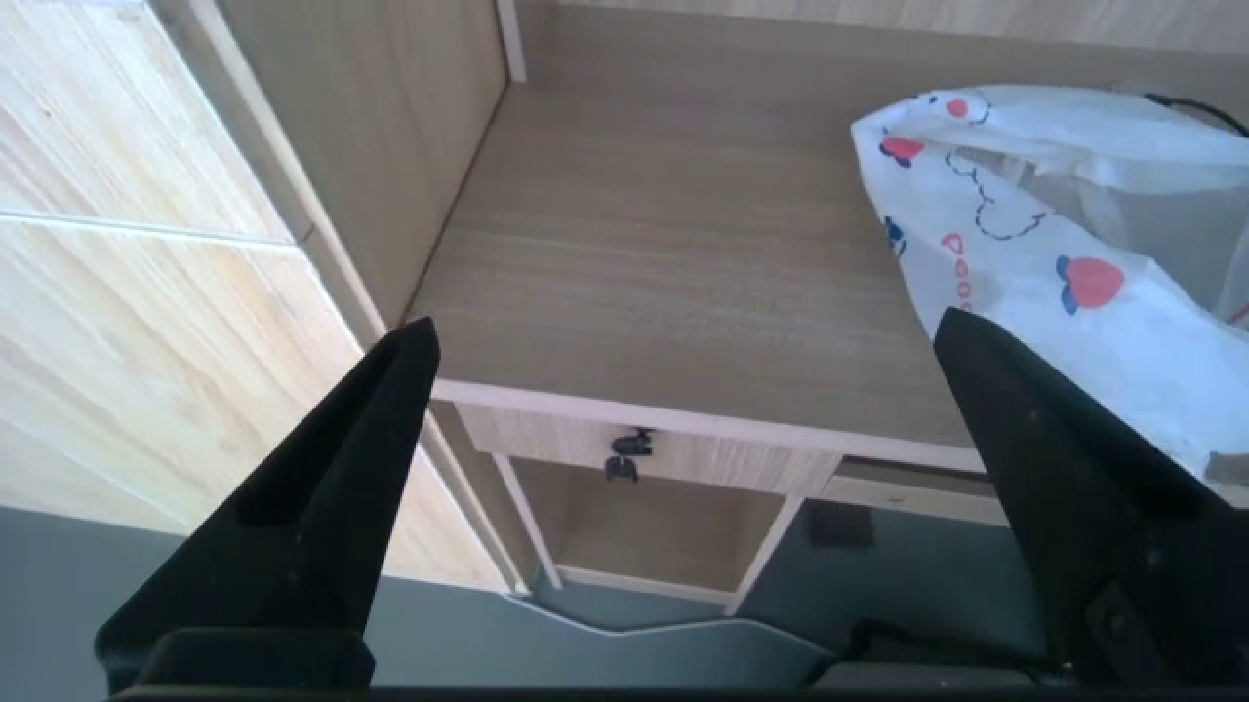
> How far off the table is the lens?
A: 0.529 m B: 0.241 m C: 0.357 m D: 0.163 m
C
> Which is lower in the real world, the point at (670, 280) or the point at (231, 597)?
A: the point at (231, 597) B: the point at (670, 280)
B
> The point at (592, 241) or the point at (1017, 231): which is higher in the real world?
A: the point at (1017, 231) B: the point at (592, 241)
A
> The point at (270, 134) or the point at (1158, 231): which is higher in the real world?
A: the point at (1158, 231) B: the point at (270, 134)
B
